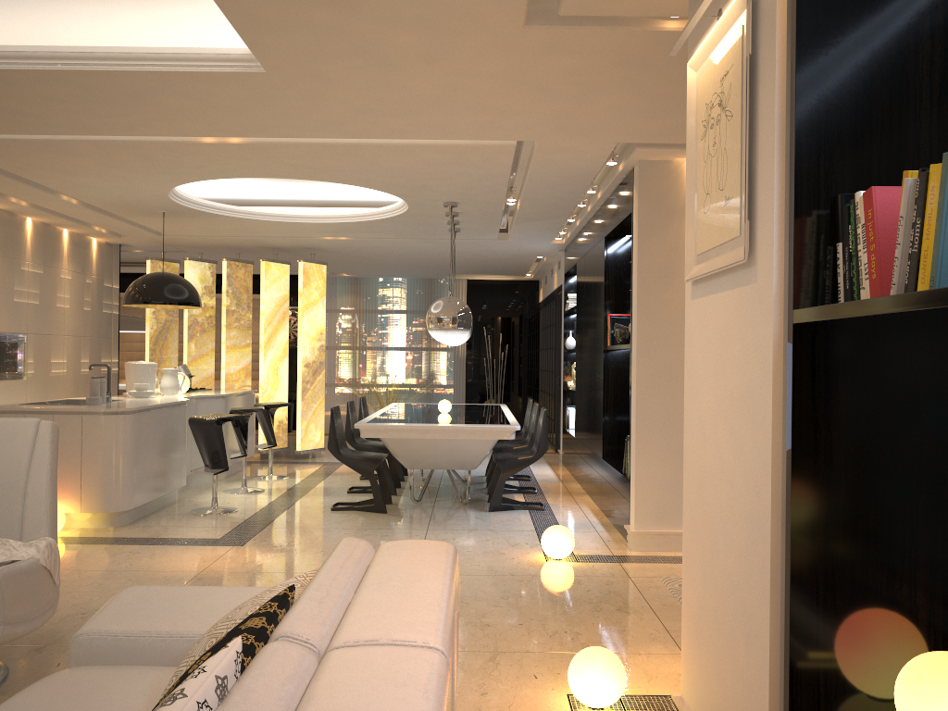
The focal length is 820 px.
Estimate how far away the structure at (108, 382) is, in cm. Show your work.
Endpoints: (90, 364), (110, 401)
True size ≈ 34.1 cm
Size in pixels = √((110 − 90)² + (401 − 364)²) = 42 px
Distance from the camera = focal length × true size ÷ size in pixels = 820 × 34.1 ÷ 42 = 665.8 cm
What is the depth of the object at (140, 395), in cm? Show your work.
Endpoints: (126, 396), (157, 394)
True size ≈ 28.2 cm
Size in pixels = √((157 − 126)² + (396 − 394)²) = 31 px
Distance from the camera = focal length × true size ÷ size in pixels = 820 × 28.2 ÷ 31 = 745.9 cm
